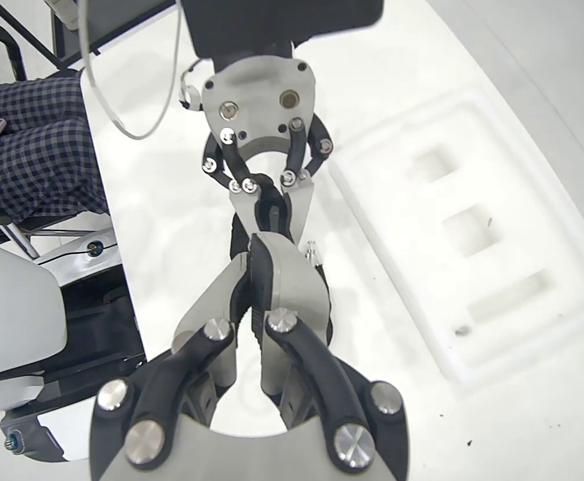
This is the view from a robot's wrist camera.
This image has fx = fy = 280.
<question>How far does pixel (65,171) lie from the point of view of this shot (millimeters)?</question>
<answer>522 millimeters</answer>
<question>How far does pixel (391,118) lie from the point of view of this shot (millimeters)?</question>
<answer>371 millimeters</answer>
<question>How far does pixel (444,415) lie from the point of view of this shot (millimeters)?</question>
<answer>331 millimeters</answer>
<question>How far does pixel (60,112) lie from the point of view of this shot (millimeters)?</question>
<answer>540 millimeters</answer>
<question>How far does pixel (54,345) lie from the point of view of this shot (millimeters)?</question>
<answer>359 millimeters</answer>
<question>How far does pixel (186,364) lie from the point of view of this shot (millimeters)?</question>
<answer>70 millimeters</answer>
